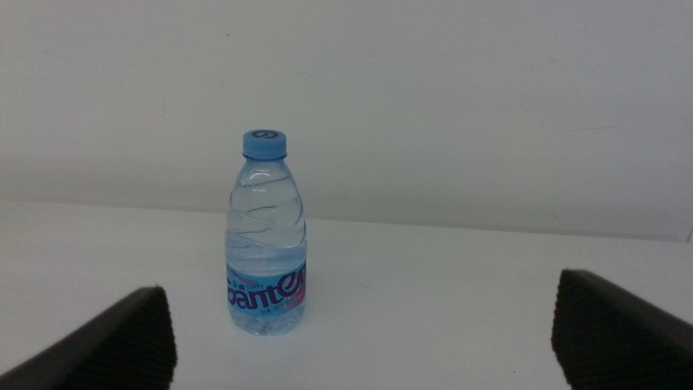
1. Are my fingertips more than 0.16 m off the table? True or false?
True
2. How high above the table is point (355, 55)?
0.188 m
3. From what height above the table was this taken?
0.282 m
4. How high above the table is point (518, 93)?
0.161 m
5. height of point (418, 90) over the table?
0.154 m
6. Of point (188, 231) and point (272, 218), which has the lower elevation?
Point (188, 231)
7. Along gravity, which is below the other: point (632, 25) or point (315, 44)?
Point (315, 44)
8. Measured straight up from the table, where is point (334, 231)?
0.000 m
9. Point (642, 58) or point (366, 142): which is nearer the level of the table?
Point (366, 142)
